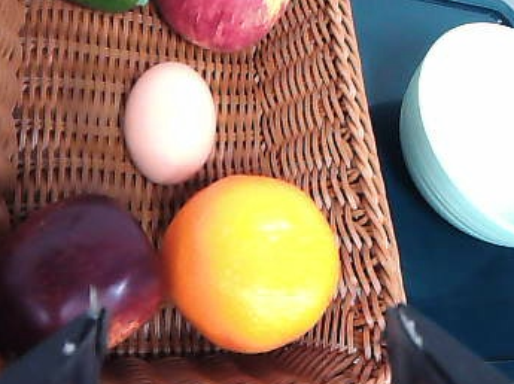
After mirroring the image top-to-bottom, is the wicker basket located at (33, 72) on the left or right side?
(1) left
(2) right
(1)
Which of the egg located at (169, 109) or the bowl located at (510, 149) would be the wrong answer to 'which is bigger in real life?'
(1) the bowl
(2) the egg
(2)
